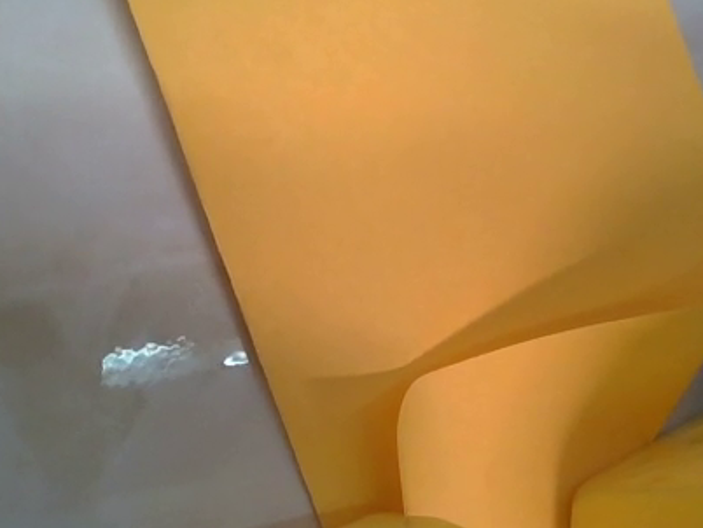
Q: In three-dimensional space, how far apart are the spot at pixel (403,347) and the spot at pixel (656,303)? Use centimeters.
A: Approximately 5.5 cm.
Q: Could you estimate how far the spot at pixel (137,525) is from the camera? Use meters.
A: Approximately 0.079 m.
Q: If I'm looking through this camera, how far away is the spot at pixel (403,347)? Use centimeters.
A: Approximately 9.7 cm.
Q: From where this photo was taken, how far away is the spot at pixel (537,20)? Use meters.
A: Approximately 0.115 m.
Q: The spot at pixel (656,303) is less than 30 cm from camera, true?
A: Yes.
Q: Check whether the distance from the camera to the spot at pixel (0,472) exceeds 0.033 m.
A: Yes.
